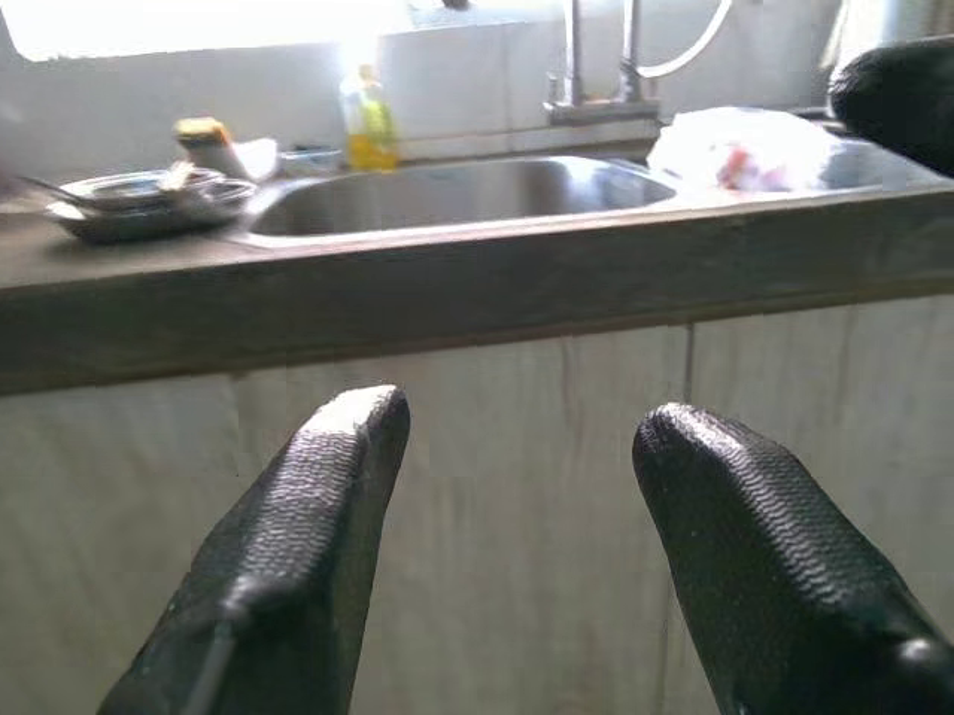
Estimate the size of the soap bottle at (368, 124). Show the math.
Physical span ~ 14.5 cm
Endpoints: (361, 65), (374, 168)
Span in pixels = sqrt((374 - 361)**2 + (168 - 65)**2) = 104 px
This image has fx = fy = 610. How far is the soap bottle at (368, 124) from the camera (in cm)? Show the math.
Distance from the camera = focal length * physical span / span in pixels = 610 * 14.5 / 104 = 85.0 cm
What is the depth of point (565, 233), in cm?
47.5
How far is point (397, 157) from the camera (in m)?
0.954
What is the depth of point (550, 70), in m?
0.962
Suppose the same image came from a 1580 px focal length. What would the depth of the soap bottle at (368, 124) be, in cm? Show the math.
Distance from the camera = focal length * physical span / span in pixels = 1580 * 14.5 / 104 = 220.3 cm
